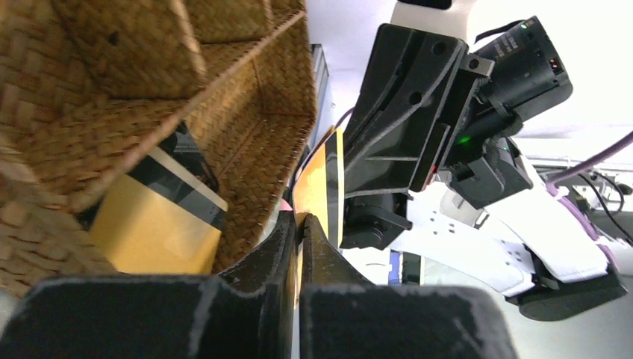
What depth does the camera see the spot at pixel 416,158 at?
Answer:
about 21.6 cm
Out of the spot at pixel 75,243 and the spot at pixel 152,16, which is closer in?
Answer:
the spot at pixel 75,243
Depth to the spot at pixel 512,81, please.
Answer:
about 25.0 cm
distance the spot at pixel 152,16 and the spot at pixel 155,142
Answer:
about 5.4 cm
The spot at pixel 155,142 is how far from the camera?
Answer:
about 11.5 cm
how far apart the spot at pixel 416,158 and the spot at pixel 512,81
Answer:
about 11.2 cm
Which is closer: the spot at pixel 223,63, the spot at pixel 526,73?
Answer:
the spot at pixel 223,63
